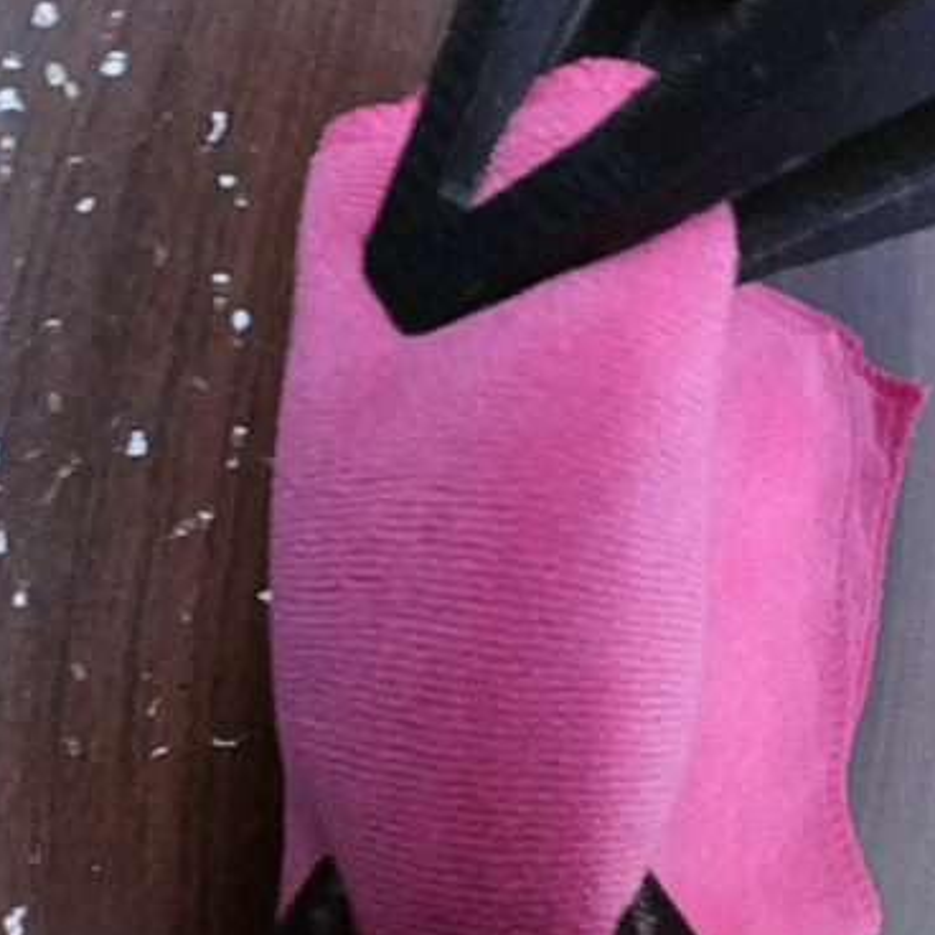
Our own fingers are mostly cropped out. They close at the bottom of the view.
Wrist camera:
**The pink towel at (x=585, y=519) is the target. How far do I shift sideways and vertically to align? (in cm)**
0.9 cm to the right / 4.7 cm up

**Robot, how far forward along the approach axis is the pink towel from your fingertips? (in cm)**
0.7 cm

